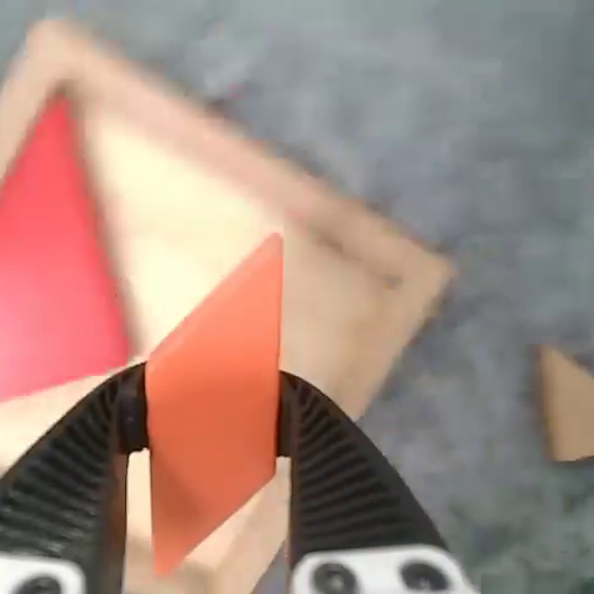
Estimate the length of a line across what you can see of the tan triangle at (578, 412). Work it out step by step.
True size ≈ 2.8 cm
Opposite edges: (578, 364), (578, 459)
Size in pixels = 459 - 364 = 95 px
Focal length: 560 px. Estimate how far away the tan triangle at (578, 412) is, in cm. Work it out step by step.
Distance from the camera = focal length * true size / size in pixels = 560 * 2.8 / 95 = 16.5 cm
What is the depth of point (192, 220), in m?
0.15
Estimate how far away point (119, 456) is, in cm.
9.9
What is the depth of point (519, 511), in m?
0.17
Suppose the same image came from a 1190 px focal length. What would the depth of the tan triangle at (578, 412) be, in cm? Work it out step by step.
Distance from the camera = focal length * true size / size in pixels = 1190 * 2.8 / 95 = 35.1 cm
